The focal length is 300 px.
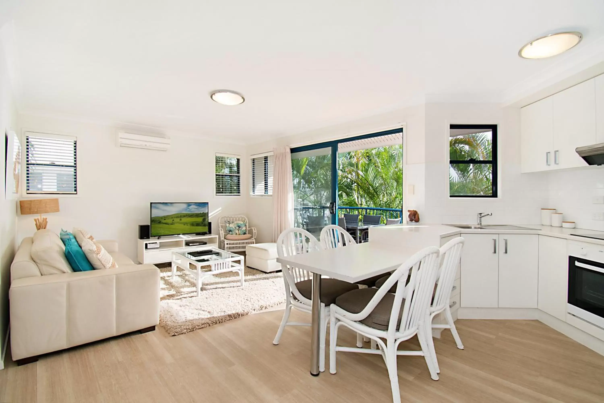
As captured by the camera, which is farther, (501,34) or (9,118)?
(9,118)

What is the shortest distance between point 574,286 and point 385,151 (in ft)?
20.0

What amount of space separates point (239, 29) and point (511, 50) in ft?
7.30

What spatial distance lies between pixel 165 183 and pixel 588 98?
5900 mm

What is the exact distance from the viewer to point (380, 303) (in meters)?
1.97

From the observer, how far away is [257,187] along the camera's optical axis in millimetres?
6516

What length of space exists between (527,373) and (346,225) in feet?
14.5

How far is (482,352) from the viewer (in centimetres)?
238

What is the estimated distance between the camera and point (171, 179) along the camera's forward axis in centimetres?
568

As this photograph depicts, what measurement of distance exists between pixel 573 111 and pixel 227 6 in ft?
10.5

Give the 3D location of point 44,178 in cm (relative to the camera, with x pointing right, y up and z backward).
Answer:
(-380, 34, -445)

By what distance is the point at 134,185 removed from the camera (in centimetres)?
524

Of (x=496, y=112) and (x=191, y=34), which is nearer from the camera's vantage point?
(x=191, y=34)

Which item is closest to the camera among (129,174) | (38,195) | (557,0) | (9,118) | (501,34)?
(557,0)

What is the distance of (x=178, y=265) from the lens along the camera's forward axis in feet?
14.0

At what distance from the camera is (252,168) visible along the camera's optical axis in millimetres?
6656

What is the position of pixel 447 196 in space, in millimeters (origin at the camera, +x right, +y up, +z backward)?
(1761, 57, -3646)

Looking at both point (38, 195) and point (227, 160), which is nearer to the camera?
point (38, 195)

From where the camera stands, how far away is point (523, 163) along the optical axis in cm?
350

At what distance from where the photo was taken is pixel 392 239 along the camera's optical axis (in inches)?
108

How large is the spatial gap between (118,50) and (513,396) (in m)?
3.82

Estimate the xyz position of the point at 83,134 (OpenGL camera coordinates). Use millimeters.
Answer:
(-3451, 1050, -4766)

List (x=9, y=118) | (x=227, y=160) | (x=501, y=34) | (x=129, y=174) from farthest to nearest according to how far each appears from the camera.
(x=227, y=160) → (x=129, y=174) → (x=9, y=118) → (x=501, y=34)
